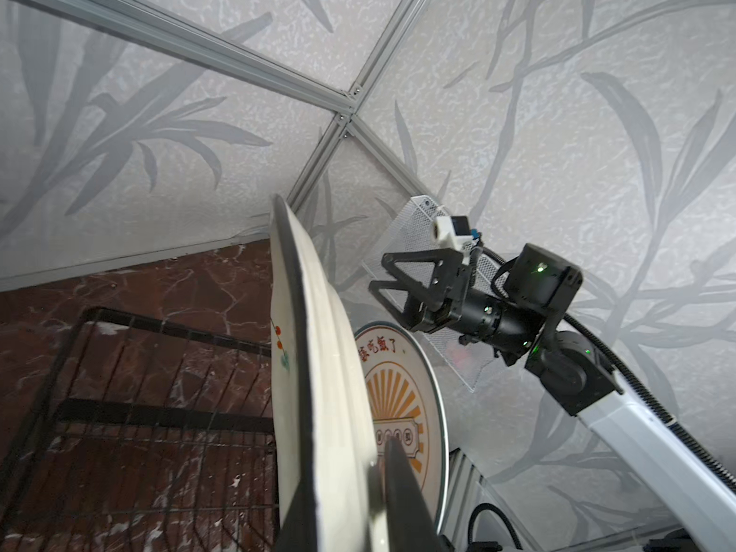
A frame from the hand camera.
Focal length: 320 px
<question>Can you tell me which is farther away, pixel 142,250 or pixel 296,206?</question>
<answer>Pixel 296,206.</answer>
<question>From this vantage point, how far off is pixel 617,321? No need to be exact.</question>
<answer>~60 centimetres.</answer>
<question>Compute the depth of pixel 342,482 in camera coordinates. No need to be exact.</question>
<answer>~7 centimetres.</answer>
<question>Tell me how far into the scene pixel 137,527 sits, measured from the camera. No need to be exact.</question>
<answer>~37 centimetres.</answer>
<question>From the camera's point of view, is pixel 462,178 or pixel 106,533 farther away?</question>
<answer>Pixel 462,178.</answer>
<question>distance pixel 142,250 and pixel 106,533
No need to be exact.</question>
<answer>~44 centimetres.</answer>
